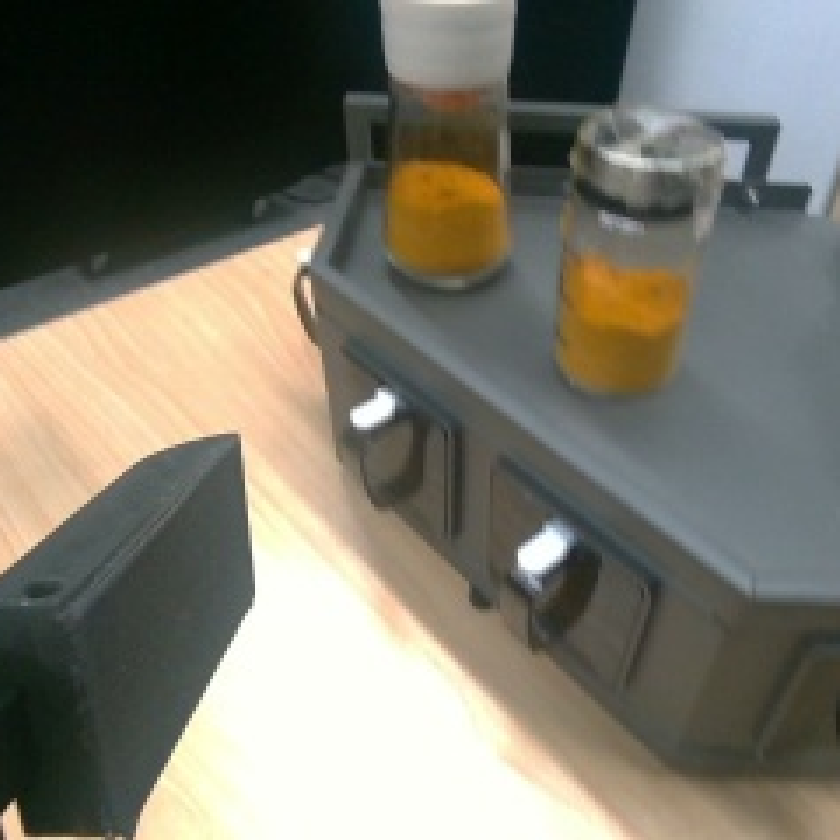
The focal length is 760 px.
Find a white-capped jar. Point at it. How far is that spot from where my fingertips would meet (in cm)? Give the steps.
Where the fingertips would meet: pixel (552, 465), depth ≈ 11.2 cm
White-capped jar: pixel (449, 36), depth ≈ 30.9 cm
Ahead = object depth - fingertip depth = 30.9 - 11.2 = 19.7 cm
Right of the fingertips ≈ -2.6 cm
Down from the fingertips ≈ -16.3 cm
Total distance = √(ahead² + right² + down²) = √(19.7² + (-2.6)² + (-16.3)²) = 25.7 cm
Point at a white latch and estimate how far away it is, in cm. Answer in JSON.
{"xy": [547, 547], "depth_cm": 29.1}
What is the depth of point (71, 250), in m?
1.512
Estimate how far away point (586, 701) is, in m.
0.353
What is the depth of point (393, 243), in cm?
37.9
